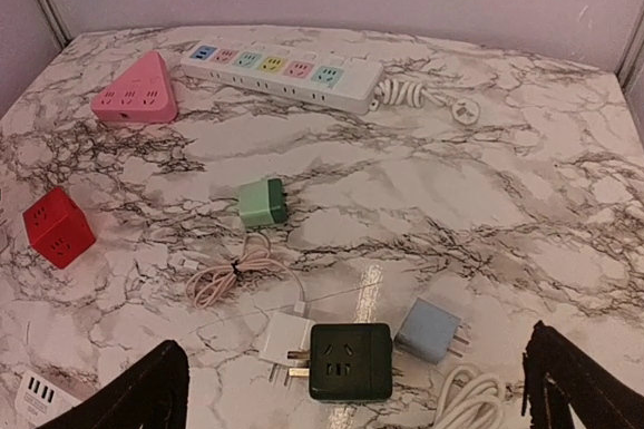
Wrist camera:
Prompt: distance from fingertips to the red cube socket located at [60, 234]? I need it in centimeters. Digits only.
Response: 39.0

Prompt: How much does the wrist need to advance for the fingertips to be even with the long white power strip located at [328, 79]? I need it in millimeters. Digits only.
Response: 414

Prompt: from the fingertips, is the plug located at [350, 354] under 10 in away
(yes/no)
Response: Yes.

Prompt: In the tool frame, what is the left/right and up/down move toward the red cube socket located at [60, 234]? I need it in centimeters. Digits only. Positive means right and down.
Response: (-30.8, 11.8)

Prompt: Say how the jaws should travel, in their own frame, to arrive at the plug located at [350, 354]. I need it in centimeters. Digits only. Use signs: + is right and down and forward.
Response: (0.1, 13.4, 10.4)

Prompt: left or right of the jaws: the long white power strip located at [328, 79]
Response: left

